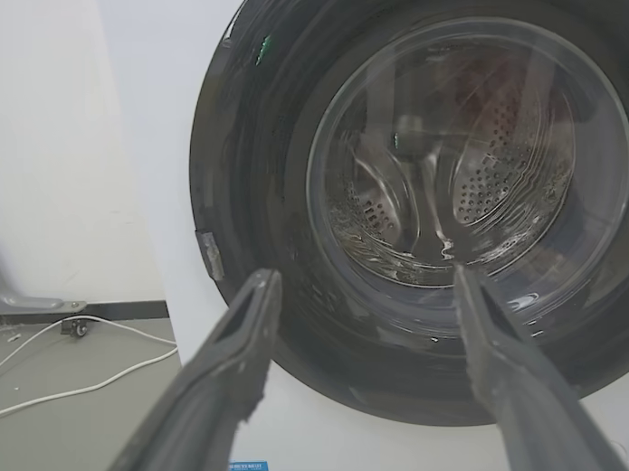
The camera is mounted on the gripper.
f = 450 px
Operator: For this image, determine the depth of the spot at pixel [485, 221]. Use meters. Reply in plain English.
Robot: The spot at pixel [485, 221] has a depth from the camera of 0.472 m.
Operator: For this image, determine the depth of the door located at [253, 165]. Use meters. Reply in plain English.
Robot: Relative to the camera, the door located at [253, 165] sits at a depth of 0.394 m.
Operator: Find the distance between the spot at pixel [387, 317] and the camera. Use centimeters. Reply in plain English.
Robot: Looking through the camera, the spot at pixel [387, 317] is about 46.6 cm away.
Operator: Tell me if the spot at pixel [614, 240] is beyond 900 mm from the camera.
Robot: No
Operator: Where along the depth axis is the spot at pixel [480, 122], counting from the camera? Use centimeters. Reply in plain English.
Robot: Looking through the camera, the spot at pixel [480, 122] is about 42.2 cm away.
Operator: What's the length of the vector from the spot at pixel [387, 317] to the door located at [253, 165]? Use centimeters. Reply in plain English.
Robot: The distance from the spot at pixel [387, 317] to the door located at [253, 165] is 20.8 cm.
